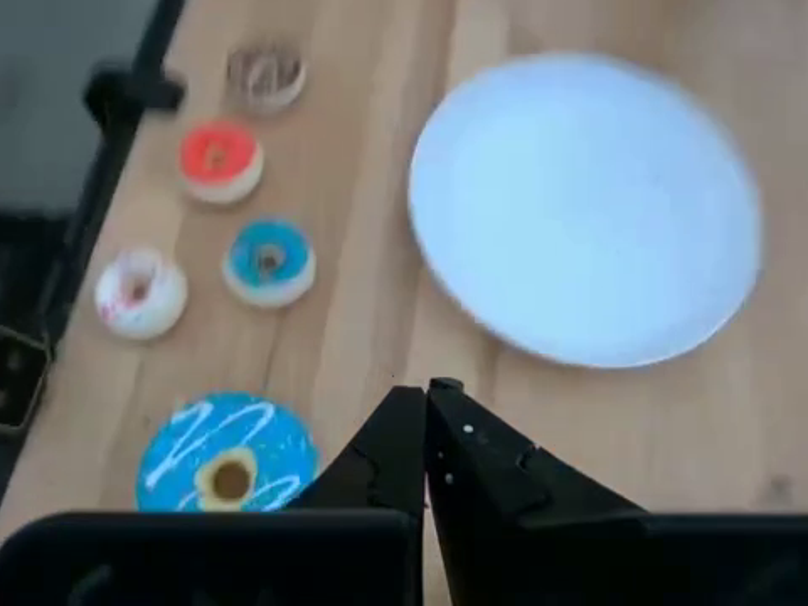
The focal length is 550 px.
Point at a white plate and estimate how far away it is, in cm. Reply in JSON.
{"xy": [586, 229], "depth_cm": 30.3}
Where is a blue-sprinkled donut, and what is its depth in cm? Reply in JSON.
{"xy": [229, 473], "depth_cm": 23.8}
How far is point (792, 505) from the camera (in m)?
0.265
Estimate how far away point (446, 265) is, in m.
0.286
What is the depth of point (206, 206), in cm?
30.9
